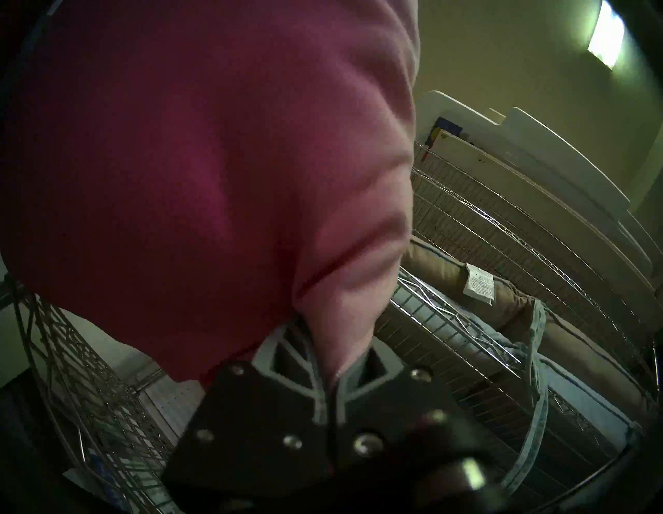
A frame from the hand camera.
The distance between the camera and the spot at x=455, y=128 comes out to 0.791 m.
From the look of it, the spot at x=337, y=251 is 0.094 m from the camera.
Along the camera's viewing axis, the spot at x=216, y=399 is 0.065 m out.
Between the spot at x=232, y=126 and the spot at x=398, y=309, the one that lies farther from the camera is the spot at x=398, y=309.
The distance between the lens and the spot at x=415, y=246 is 0.477 m.
